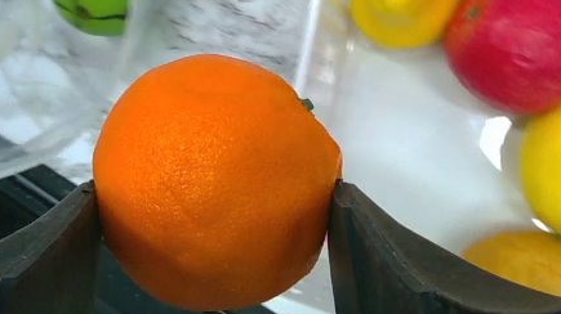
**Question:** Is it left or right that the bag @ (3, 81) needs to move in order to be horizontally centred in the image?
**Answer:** Right

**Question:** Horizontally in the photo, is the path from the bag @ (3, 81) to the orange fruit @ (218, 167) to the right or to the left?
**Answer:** Right

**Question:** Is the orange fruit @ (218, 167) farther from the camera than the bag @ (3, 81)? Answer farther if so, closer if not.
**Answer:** Closer

